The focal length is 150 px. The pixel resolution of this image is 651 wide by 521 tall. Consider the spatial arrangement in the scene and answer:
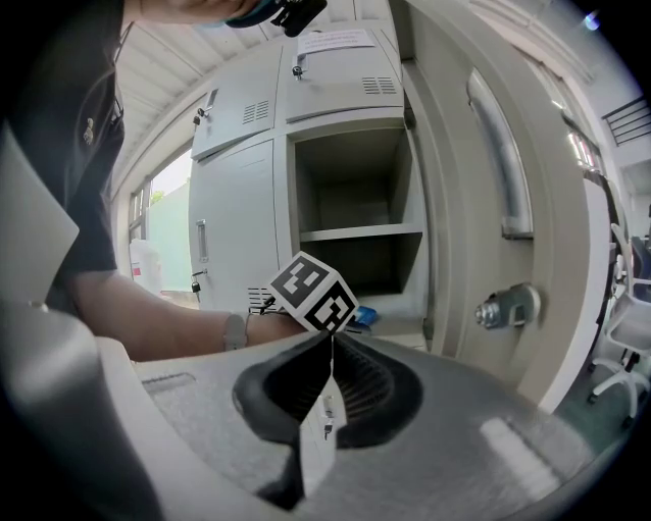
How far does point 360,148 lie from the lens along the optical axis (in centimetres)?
35.6

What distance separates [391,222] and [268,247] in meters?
0.511

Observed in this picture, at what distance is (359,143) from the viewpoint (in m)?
0.332

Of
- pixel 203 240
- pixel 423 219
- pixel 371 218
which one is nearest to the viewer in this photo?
pixel 423 219

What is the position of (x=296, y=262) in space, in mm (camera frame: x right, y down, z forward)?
(-36, 3, 188)

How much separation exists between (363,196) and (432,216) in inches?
18.29

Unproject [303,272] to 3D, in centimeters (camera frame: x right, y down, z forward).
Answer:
(-2.5, 1.4, 17.4)

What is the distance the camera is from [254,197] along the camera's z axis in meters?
0.295

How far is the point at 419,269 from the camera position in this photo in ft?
1.054

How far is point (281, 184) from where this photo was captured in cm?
28.0

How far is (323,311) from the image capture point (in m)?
0.156

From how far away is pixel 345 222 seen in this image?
0.677 metres

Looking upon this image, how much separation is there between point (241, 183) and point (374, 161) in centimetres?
40.8

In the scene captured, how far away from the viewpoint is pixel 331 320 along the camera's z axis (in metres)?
0.164

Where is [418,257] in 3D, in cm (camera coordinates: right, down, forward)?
(21.6, -0.6, 32.4)

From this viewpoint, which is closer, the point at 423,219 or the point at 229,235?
the point at 423,219

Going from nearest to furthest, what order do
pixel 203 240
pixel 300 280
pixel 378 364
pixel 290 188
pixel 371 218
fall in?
pixel 378 364 → pixel 300 280 → pixel 290 188 → pixel 203 240 → pixel 371 218

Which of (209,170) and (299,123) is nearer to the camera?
(299,123)

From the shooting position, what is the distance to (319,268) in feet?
0.559

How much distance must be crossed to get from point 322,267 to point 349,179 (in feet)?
1.903

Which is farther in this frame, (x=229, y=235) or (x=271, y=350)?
(x=229, y=235)

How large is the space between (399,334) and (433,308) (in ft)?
0.278

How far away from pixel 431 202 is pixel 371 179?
469 mm
